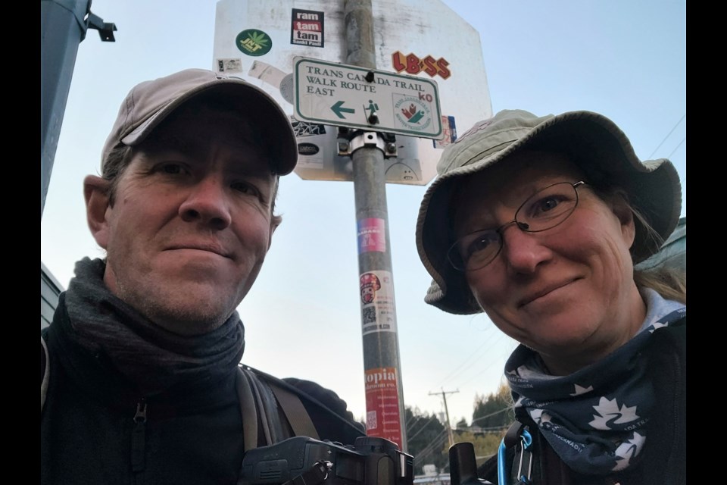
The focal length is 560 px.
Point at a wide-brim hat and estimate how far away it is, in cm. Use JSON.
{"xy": [541, 135], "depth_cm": 54.5}
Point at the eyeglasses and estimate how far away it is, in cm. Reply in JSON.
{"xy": [524, 220], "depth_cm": 53.4}
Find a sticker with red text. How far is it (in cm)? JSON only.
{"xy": [382, 405], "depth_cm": 97.2}
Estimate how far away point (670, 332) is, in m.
0.485
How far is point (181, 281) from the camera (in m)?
0.508
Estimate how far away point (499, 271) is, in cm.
54.1
